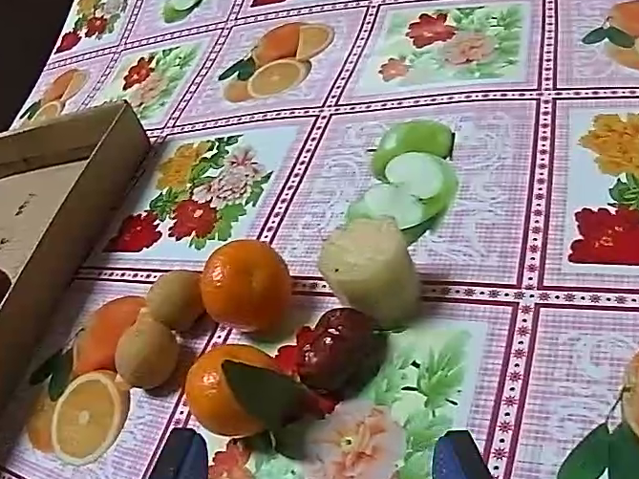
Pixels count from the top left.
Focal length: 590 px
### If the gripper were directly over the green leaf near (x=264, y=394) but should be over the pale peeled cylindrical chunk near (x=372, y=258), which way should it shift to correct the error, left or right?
right

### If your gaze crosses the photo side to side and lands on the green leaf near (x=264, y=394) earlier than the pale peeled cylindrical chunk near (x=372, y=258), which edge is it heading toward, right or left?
right

